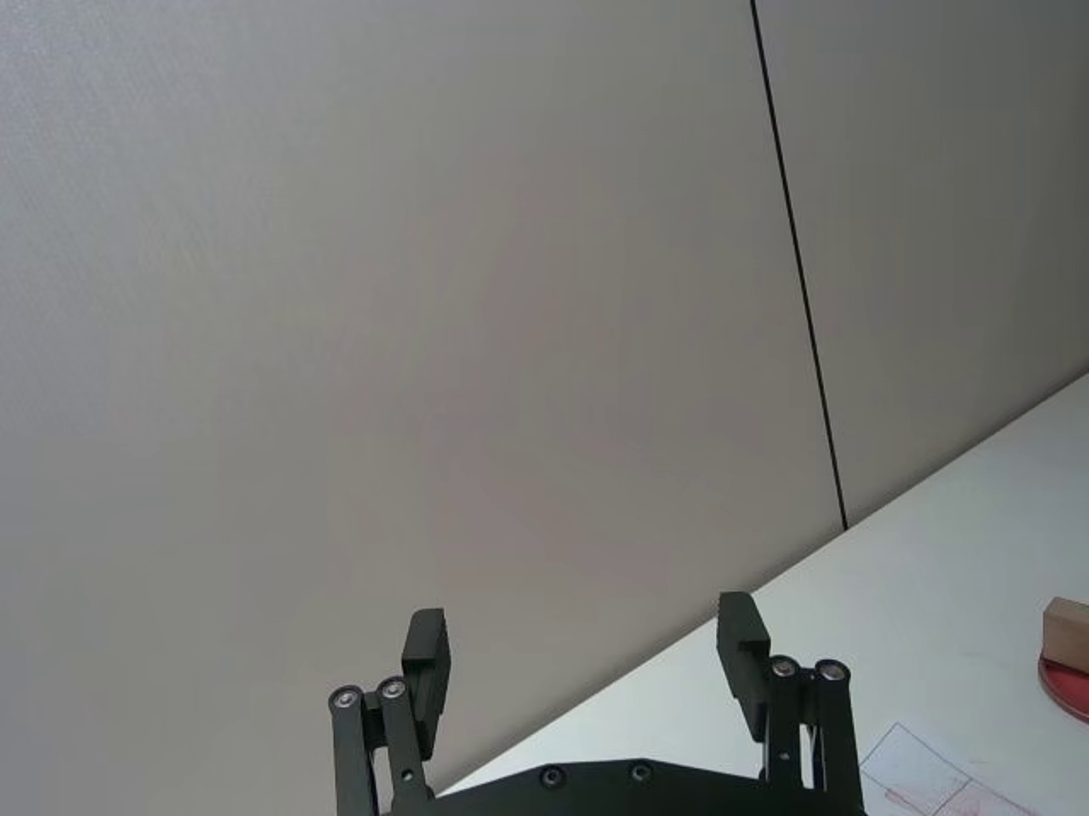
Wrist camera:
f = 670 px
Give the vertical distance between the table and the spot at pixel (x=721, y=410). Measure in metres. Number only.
0.083

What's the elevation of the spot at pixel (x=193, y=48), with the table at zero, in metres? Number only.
0.351

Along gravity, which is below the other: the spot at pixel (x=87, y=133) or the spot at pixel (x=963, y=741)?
spot at pixel (x=963, y=741)

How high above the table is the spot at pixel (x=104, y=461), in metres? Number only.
0.188

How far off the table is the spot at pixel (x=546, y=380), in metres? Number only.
0.148

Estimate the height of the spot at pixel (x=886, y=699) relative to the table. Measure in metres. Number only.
0.000

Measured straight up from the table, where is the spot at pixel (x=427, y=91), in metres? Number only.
0.317

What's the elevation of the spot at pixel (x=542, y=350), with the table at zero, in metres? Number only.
0.166

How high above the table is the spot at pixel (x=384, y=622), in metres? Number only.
0.049

